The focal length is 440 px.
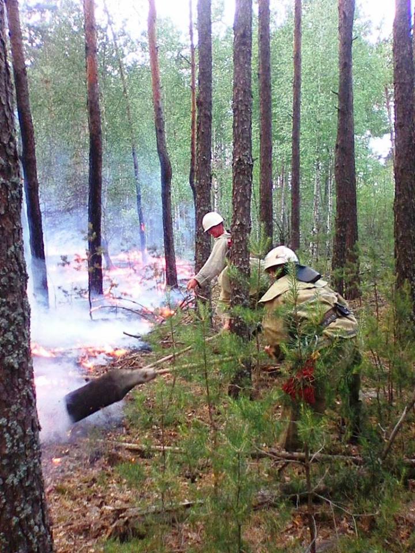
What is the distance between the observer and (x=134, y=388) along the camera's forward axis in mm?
5680

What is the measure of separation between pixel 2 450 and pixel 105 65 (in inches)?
892

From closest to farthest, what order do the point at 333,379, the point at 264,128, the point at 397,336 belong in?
the point at 333,379 → the point at 397,336 → the point at 264,128

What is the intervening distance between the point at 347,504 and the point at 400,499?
1.37 feet

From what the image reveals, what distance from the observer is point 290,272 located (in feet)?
8.03

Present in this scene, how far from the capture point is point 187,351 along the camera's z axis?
469 cm

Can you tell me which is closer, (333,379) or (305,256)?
(333,379)

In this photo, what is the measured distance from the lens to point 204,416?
4895 mm

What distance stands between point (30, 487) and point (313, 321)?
1679 millimetres

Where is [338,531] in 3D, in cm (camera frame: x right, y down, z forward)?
(88, 171, 296)

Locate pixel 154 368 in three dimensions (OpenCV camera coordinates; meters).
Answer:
(-0.63, 1.09, 5.23)

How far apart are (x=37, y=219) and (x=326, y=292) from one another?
8309 millimetres

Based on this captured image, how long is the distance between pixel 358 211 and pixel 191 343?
16.5 metres

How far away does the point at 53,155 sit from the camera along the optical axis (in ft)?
74.6

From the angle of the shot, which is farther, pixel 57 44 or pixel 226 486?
pixel 57 44

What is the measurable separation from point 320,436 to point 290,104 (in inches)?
823

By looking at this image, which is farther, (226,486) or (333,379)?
(333,379)

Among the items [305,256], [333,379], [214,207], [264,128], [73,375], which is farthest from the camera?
[214,207]

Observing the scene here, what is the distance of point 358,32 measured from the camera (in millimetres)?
22094

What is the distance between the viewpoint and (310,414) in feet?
7.47

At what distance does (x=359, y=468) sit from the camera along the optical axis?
9.86 ft

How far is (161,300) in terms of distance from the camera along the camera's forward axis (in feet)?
38.8

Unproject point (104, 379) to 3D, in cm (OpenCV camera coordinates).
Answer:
(-112, 112, 478)
